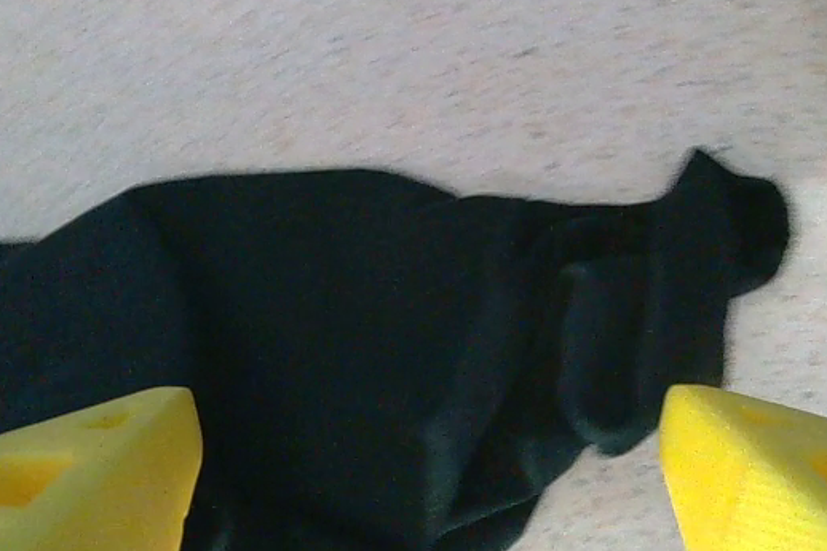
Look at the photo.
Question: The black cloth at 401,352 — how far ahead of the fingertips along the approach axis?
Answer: 13.3 centimeters.

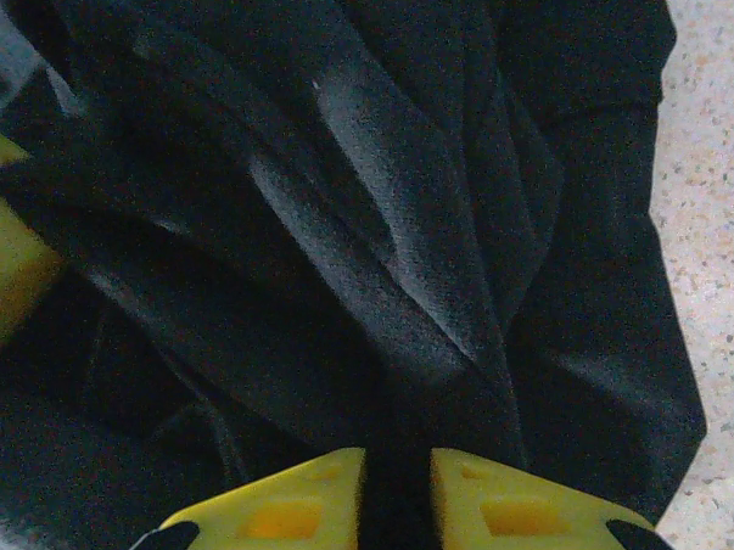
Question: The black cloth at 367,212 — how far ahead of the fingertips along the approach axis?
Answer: 1.2 centimeters.

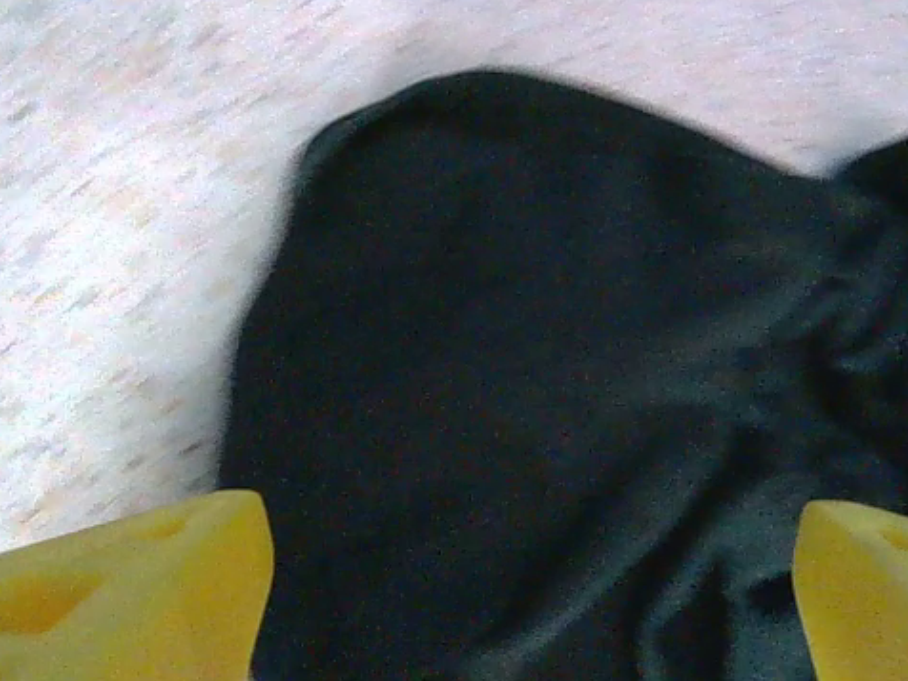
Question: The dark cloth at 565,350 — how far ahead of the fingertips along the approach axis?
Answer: 9.3 centimeters.

